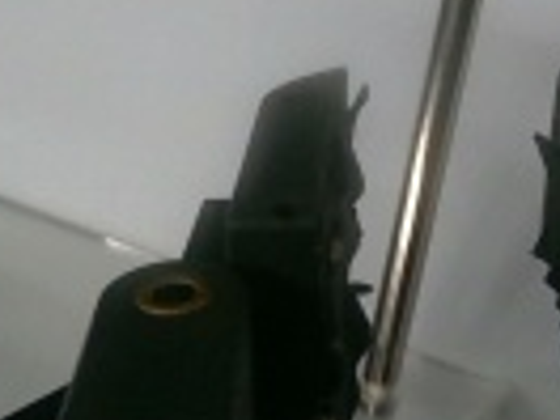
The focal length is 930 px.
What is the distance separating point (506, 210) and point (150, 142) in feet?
0.261

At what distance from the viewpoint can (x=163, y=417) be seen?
64 millimetres

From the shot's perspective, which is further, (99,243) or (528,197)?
(99,243)

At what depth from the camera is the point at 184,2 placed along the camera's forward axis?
0.716 feet

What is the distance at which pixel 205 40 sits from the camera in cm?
21.1

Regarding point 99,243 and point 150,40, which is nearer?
point 99,243

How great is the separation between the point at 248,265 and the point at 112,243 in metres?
0.118

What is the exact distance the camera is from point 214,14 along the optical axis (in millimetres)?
213

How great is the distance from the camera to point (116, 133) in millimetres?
207

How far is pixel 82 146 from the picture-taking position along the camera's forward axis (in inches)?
8.23

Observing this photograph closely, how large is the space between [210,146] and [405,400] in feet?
0.228

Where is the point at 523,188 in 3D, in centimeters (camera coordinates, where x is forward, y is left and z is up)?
(16.7, -4.5, 0.4)

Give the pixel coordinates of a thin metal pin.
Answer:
(422,184)

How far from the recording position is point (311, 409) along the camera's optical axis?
85 mm

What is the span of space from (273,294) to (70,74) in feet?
0.502

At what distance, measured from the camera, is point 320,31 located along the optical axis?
20.0cm

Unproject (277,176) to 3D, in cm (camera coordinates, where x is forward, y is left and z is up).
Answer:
(8.7, 0.0, 0.3)

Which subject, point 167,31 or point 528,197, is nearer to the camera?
point 528,197
